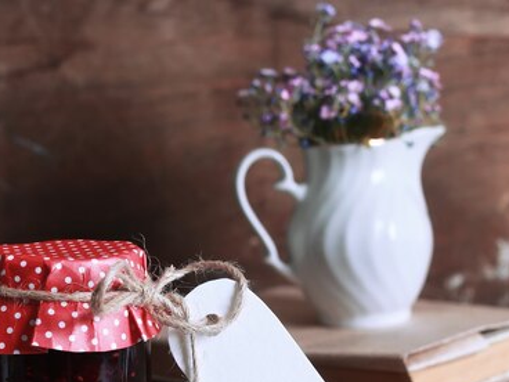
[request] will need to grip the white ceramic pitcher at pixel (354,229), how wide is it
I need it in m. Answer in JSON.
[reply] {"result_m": 0.102}
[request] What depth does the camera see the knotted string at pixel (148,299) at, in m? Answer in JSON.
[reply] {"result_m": 0.683}
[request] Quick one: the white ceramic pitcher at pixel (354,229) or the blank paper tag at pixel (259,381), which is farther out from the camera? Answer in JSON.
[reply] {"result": "white ceramic pitcher"}
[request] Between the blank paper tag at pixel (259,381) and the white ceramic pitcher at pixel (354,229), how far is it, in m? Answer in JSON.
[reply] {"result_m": 0.274}
